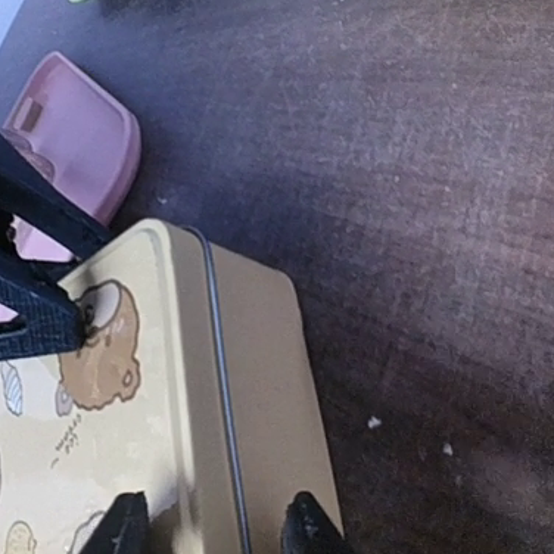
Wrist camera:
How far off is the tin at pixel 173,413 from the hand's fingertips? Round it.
My estimate: 0.02 metres.
